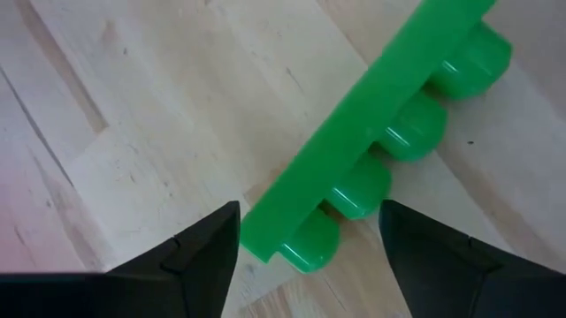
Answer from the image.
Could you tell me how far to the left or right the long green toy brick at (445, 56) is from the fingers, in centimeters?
4.6 centimeters right
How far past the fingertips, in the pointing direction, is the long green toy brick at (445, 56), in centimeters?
approximately 1.0 centimeters
